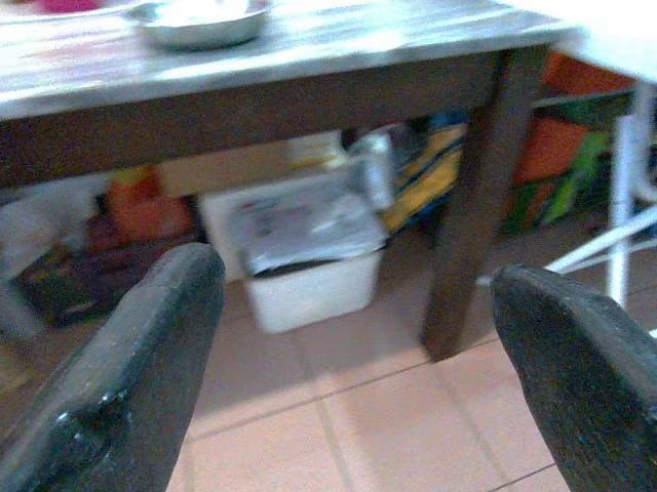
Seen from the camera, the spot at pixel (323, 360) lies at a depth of 0.958 m.
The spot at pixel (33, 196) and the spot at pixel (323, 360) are 0.735 m apart.
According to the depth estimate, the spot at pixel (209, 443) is 0.834 m from the camera.
